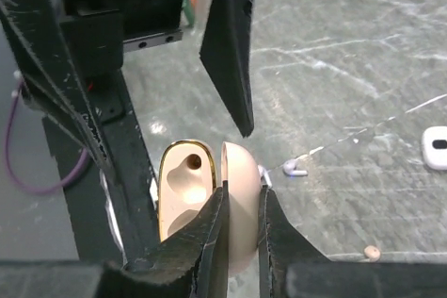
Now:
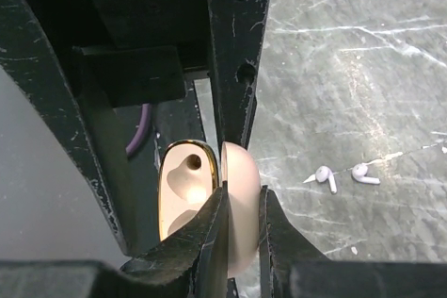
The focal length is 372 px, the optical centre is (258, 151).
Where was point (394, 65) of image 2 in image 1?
[307, 77]
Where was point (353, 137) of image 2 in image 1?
[280, 138]
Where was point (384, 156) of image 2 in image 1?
[308, 151]
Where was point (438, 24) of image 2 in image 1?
[337, 43]
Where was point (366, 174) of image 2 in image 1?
[295, 168]
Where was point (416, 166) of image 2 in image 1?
[335, 156]
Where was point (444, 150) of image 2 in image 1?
[355, 141]
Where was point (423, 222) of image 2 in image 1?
[347, 201]
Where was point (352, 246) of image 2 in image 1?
hidden
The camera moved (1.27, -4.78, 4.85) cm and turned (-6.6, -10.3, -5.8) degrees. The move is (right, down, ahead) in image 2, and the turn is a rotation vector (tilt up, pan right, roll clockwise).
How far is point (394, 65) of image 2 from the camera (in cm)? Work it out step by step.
Same point in image 1: (307, 77)
Lens distortion: small
Without the rotation = (307, 77) rotated by (6.6, 10.3, 5.8) degrees = (390, 36)
Shift in y = 36 − 65 = -29 px
Pixels from centre = 36 − 151 = -115 px
Depth = (focal length × move down − pixels from centre × move ahead) / shift = (372 × (-4.78) − (-115) × 4.85) / (-29) = (-1778.16 − (-557.75)) / (-29) = -1220.41 / (-29) = 42.1 cm
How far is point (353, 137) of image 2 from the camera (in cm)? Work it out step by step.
Same point in image 1: (280, 138)
Lens distortion: small
Without the rotation = (280, 138) rotated by (6.6, 10.3, 5.8) degrees = (353, 100)
Shift in y = 100 − 137 = -37 px
Pixels from centre = 100 − 151 = -51 px
Depth = (focal length × move down − pixels from centre × move ahead) / shift = (372 × (-4.78) − (-51) × 4.85) / (-37) = (-1778.16 − (-247.35)) / (-37) = -1530.81 / (-37) = 41.4 cm
